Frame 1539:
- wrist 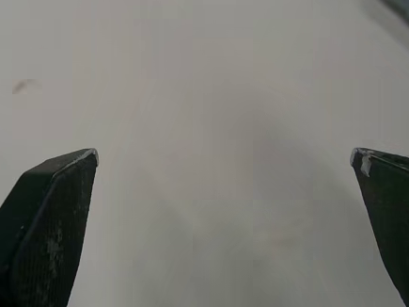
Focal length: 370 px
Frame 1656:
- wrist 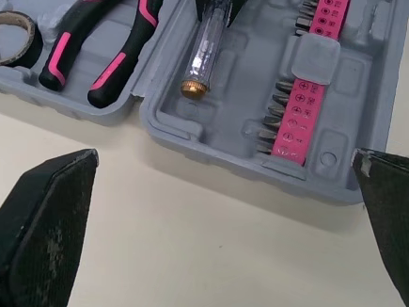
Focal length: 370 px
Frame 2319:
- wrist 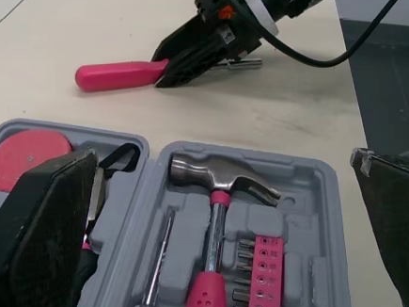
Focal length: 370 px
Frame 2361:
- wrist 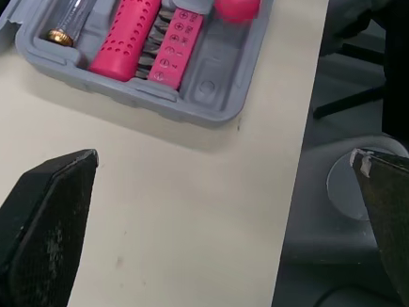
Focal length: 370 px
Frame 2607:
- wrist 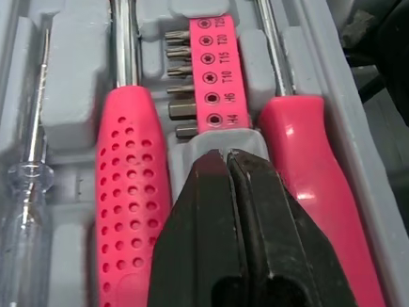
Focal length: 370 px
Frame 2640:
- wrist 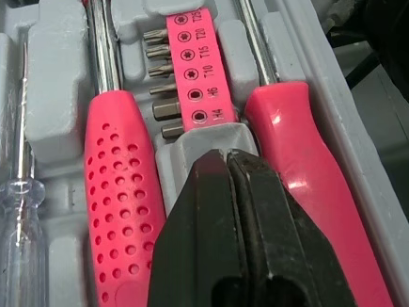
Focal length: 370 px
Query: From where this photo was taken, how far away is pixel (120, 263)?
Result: about 9.2 cm
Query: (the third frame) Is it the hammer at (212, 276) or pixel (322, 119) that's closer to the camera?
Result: the hammer at (212, 276)
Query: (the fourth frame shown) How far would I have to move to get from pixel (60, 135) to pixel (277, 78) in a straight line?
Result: about 12.3 cm
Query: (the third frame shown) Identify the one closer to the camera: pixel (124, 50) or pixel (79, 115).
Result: pixel (79, 115)
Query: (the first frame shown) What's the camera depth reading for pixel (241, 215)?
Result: about 15.6 cm
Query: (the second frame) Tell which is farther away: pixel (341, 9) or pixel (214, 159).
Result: pixel (341, 9)
